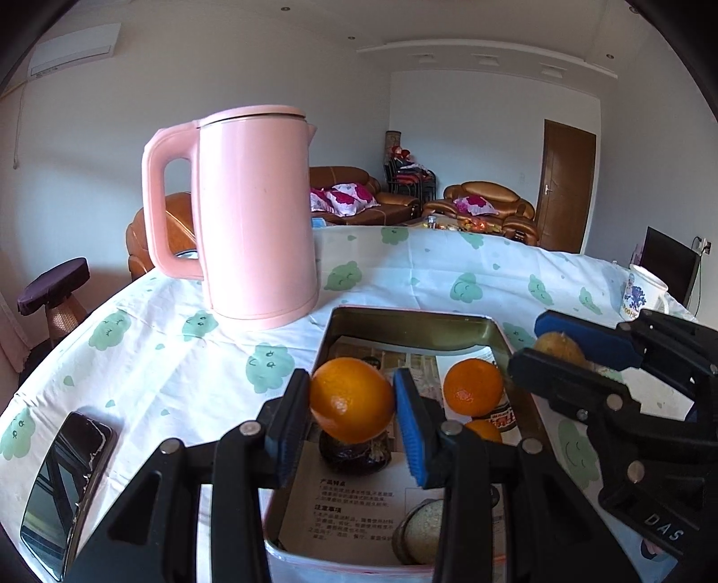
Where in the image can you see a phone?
(67,489)

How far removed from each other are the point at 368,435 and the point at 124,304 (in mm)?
339

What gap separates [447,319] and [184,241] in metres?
1.14

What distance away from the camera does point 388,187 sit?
3957mm

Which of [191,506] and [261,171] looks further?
[261,171]

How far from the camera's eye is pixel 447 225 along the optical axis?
205.9 cm

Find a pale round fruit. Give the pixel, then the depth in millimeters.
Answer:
(422,531), 87 millimeters

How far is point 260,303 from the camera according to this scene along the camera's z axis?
0.901ft

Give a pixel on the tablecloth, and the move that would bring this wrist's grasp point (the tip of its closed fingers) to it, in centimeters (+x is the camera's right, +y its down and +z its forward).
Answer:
(179, 358), offset (-16.9, 1.7, 9.8)

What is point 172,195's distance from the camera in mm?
1080

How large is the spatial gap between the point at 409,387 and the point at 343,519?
0.309ft

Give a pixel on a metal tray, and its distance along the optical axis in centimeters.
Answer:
(404,321), 24.1 centimeters

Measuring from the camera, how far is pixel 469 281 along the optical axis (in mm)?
376

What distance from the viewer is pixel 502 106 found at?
2.85m

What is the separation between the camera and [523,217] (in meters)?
3.00

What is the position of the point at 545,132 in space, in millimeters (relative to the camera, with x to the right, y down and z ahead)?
(2886, -2581, 2674)

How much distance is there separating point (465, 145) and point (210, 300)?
14.646 ft

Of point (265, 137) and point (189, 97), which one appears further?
point (189, 97)

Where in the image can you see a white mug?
(641,292)

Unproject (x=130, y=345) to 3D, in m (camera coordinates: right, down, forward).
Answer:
(-0.242, 0.043, 0.227)

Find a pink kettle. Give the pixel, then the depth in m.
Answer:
[255, 215], 0.237 m

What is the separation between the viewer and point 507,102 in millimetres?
2758

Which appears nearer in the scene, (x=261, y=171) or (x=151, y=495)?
(x=151, y=495)
